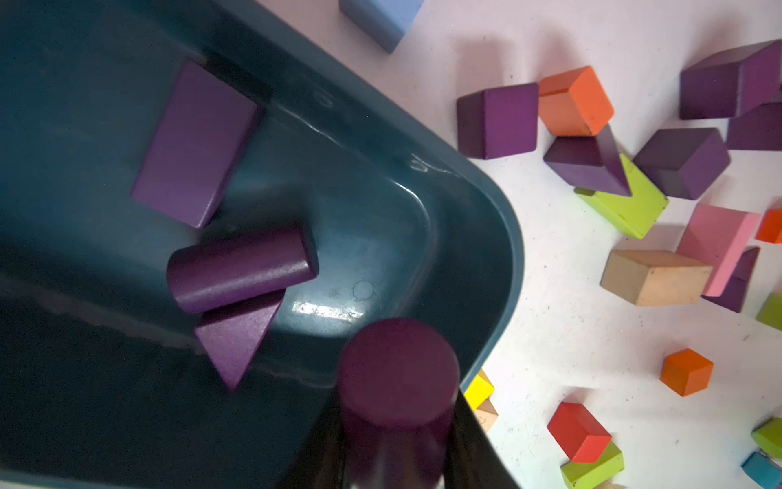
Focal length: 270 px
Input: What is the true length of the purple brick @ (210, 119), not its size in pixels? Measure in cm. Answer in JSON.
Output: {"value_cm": 5.9}
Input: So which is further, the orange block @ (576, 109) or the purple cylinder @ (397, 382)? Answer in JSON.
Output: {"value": "orange block"}
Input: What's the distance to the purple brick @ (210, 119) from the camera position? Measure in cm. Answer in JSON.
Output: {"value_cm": 11.3}
